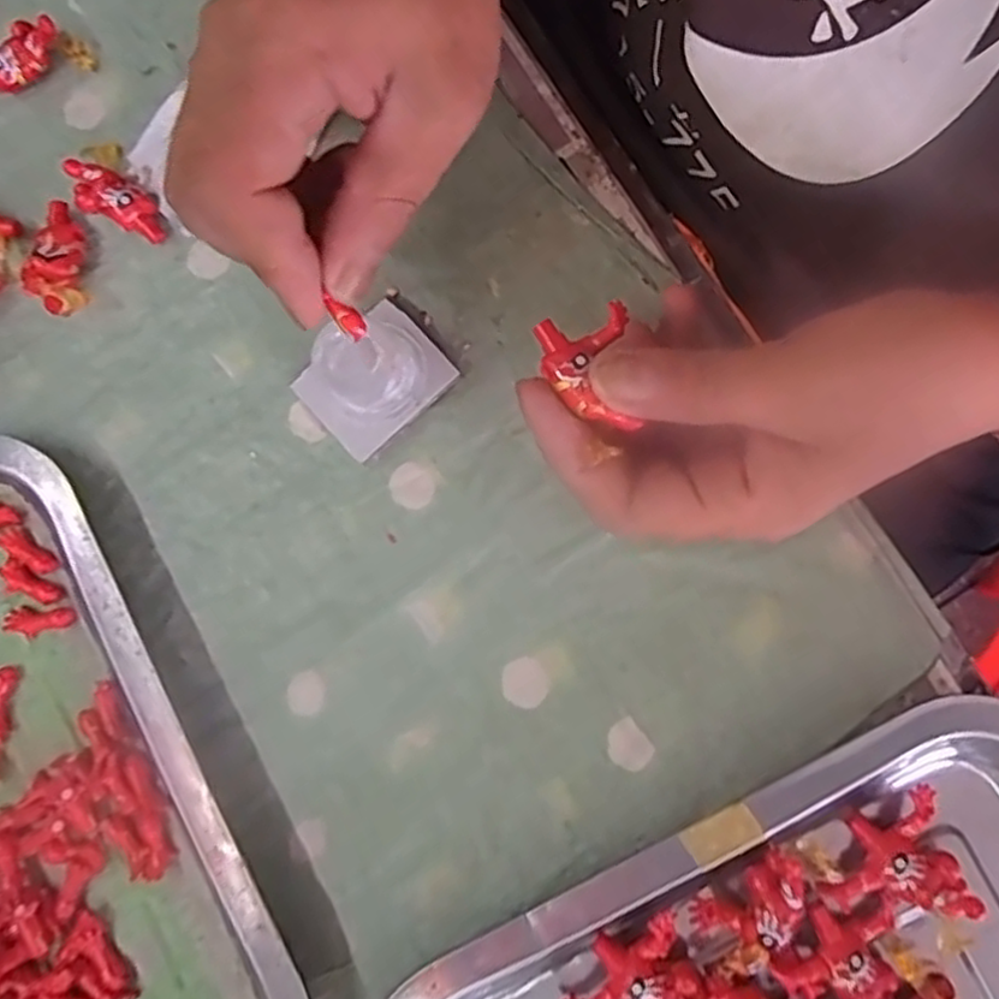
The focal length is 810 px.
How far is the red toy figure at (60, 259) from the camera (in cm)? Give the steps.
Endpoints: (60, 200), (50, 314)
Real size ≈ 4.4 cm
Apparent size = √((60 - 50)² + (314 - 200)²) = 114 px
Distance = focal length · real size / apparent size = 810 · 4.4 / 114 = 31.3 cm
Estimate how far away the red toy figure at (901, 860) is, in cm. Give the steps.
Endpoints: (820, 894), (975, 895)
Real size ≈ 5.1 cm
Apparent size = √((975 - 820)² + (895 - 894)²) = 155 px
Distance = focal length · real size / apparent size = 810 · 5.1 / 155 = 26.7 cm
